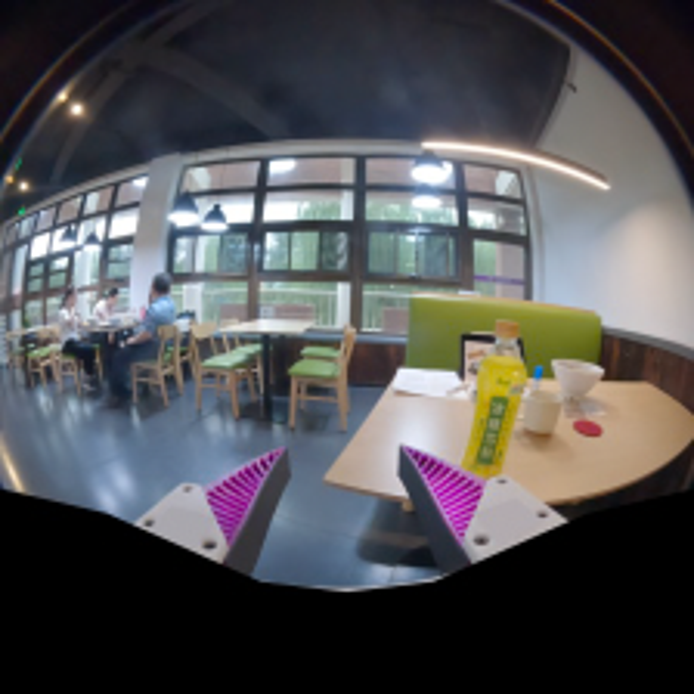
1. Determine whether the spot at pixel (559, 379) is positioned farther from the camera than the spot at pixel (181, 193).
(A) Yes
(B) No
(B) No
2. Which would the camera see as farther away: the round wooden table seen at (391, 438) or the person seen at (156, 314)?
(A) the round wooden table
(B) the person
(B) the person
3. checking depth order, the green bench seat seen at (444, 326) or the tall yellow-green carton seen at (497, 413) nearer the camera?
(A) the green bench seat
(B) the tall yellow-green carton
(B) the tall yellow-green carton
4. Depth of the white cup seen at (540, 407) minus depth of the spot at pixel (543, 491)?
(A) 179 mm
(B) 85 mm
(A) 179 mm
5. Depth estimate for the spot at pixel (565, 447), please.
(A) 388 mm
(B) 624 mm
(A) 388 mm
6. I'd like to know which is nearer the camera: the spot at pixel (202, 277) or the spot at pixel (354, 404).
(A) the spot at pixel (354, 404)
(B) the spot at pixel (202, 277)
(A) the spot at pixel (354, 404)
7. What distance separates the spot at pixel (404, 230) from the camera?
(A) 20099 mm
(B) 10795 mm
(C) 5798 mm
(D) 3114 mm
(D) 3114 mm
